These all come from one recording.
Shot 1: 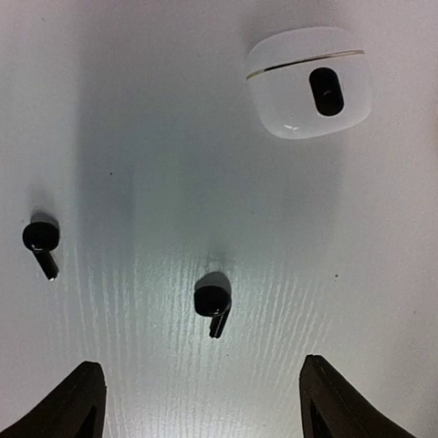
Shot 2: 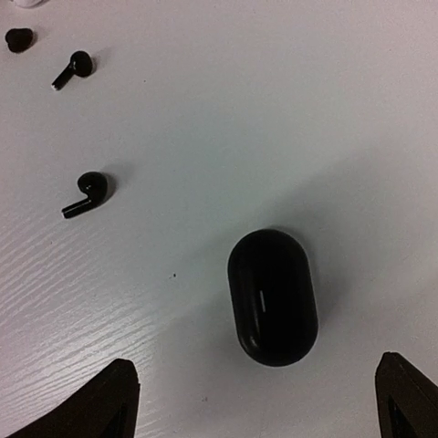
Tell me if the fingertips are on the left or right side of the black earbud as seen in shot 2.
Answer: Right.
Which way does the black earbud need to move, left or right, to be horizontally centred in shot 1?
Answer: Right.
